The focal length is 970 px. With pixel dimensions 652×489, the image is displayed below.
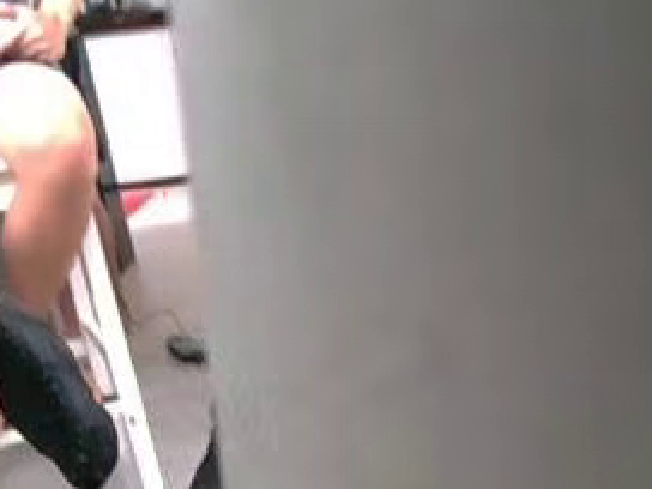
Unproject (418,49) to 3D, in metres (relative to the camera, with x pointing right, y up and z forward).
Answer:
(0.004, 0.008, 0.043)

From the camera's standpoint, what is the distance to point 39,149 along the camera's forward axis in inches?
47.35

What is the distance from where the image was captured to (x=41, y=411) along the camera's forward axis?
27.8 centimetres

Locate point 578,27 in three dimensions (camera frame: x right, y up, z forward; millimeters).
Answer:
(11, 9, 40)

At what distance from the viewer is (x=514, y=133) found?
4.2 cm

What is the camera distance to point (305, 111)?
46 millimetres

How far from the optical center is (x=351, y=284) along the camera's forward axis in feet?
0.156

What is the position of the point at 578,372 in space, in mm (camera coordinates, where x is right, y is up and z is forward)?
(12, -6, 44)

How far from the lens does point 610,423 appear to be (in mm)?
44

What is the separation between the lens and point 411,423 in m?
0.048

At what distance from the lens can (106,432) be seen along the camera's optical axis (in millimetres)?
296

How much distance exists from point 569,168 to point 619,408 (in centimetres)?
1.2

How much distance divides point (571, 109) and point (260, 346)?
0.071 ft

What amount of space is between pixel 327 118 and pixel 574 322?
1.5 cm

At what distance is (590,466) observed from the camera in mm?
45
